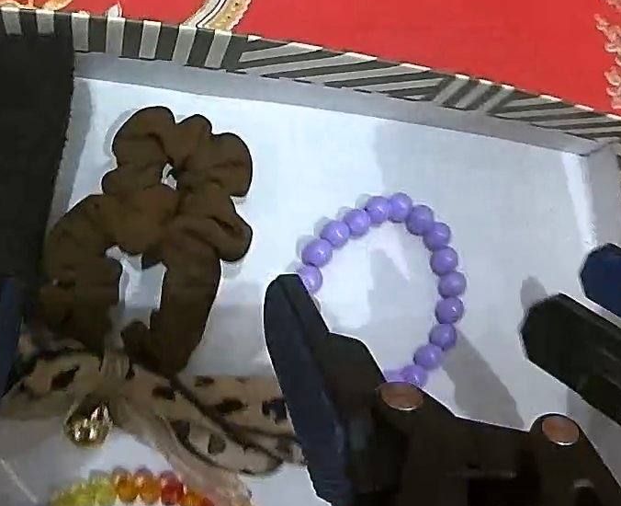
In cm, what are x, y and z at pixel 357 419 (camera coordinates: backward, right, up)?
(-8.5, 0.8, -2.6)

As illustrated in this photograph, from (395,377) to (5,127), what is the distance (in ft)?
0.469

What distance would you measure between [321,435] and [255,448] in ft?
0.240

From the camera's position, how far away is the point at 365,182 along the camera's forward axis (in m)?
0.198

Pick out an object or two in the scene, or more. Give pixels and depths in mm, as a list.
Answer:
- brown fabric scrunchie (175, 195): 150 mm

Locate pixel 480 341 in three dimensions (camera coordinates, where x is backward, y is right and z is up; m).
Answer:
(-0.206, 0.065, -0.034)

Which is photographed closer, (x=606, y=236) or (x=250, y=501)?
(x=250, y=501)

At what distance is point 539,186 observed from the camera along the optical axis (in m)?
0.230

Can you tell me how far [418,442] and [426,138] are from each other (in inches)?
5.91

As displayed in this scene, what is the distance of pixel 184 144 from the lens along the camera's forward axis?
157mm

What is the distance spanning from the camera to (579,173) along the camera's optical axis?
24.1cm

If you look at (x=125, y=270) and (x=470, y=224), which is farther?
(x=470, y=224)

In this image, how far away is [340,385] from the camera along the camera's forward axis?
0.301 feet

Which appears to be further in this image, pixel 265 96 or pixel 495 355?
pixel 495 355

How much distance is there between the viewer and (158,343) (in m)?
0.146

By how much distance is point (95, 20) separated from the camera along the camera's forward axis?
5.39 inches

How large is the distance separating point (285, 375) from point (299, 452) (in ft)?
0.230

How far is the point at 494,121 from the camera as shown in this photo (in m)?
0.210
